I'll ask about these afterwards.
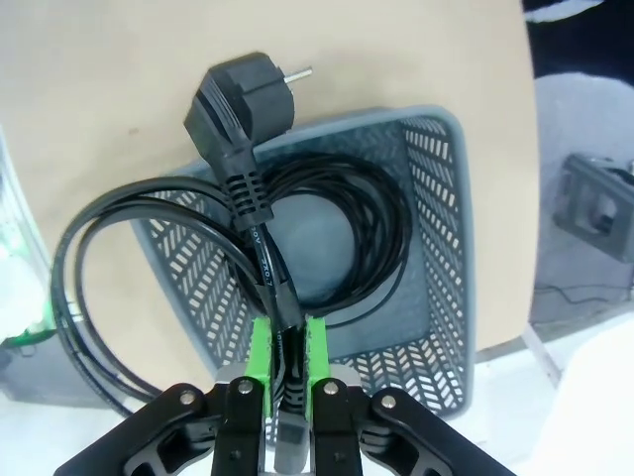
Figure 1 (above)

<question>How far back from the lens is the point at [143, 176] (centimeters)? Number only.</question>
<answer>33.5</answer>
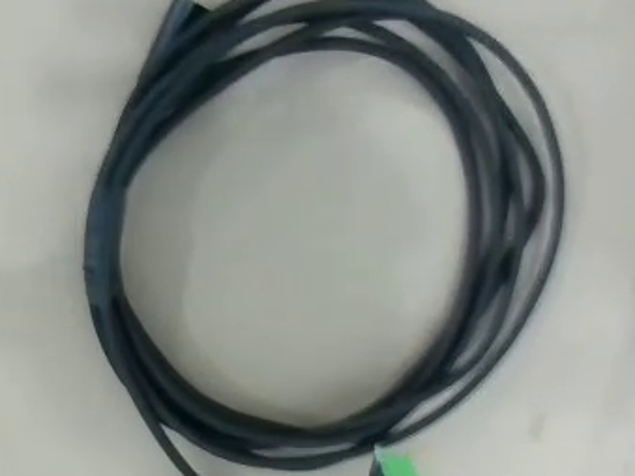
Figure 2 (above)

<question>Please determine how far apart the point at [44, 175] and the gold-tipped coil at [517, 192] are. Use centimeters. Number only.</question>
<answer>16.4</answer>
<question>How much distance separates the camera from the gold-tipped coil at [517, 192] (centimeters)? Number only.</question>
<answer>23.6</answer>
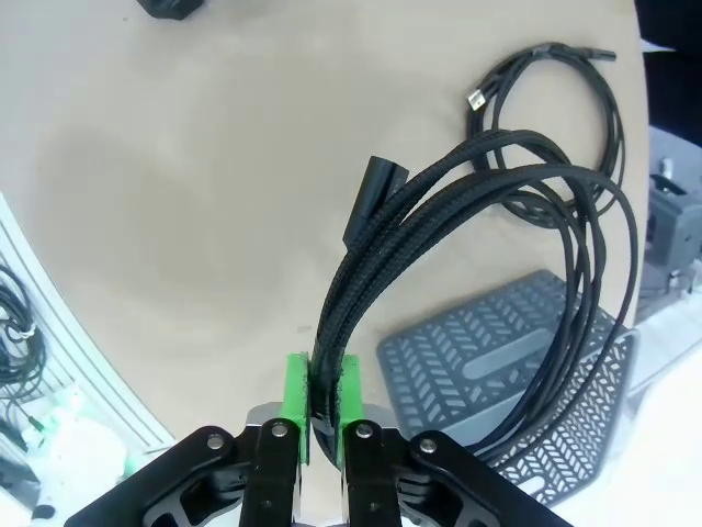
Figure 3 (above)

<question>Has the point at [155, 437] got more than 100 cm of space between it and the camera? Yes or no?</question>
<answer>No</answer>
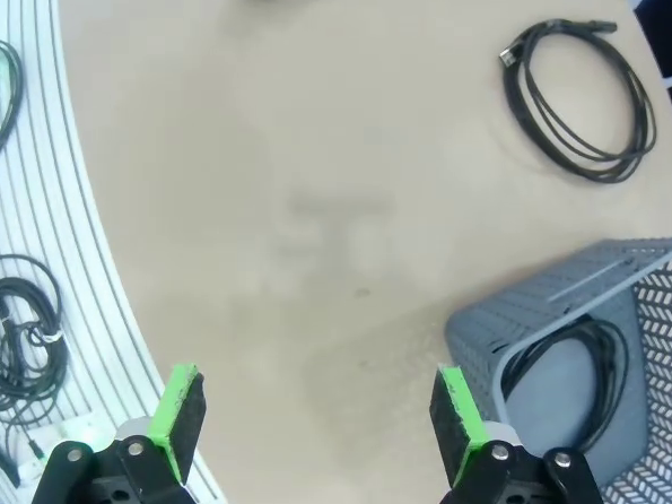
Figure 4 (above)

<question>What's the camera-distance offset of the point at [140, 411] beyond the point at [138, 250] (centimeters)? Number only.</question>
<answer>15.1</answer>
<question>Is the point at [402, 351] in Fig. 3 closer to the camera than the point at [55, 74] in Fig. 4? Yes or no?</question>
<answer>Yes</answer>
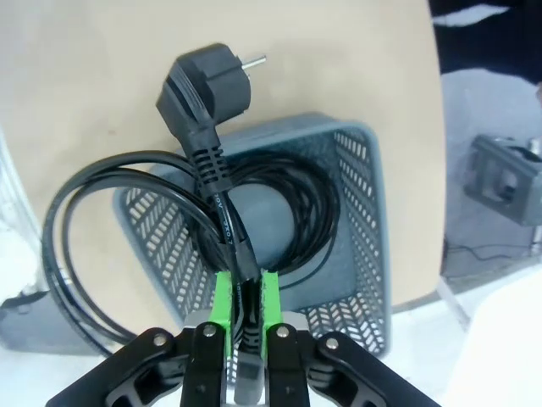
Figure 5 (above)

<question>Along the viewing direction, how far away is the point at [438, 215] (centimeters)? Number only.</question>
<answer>40.0</answer>
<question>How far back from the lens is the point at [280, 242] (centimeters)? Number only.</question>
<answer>40.3</answer>
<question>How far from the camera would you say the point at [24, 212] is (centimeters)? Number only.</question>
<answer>52.4</answer>
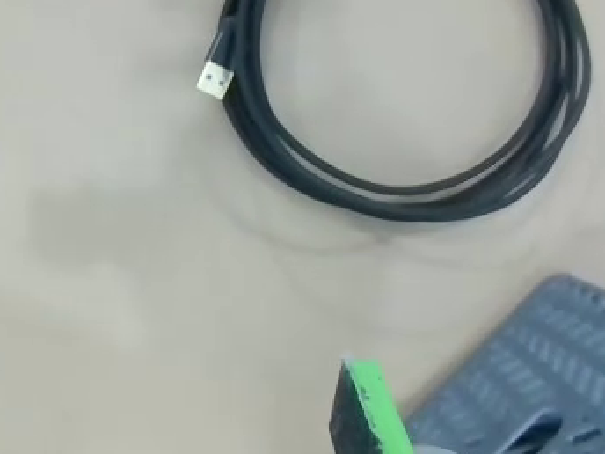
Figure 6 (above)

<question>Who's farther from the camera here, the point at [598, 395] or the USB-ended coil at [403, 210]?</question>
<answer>USB-ended coil at [403, 210]</answer>
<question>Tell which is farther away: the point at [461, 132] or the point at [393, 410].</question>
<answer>point at [461, 132]</answer>
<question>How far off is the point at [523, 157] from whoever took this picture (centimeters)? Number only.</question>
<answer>29.4</answer>
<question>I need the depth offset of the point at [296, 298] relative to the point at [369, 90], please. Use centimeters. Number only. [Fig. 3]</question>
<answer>7.0</answer>
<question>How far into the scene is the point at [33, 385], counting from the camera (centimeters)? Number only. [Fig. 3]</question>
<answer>48.2</answer>
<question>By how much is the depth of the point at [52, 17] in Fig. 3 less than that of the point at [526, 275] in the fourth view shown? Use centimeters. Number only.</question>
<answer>15.0</answer>
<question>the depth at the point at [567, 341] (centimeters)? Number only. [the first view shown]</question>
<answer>150.1</answer>
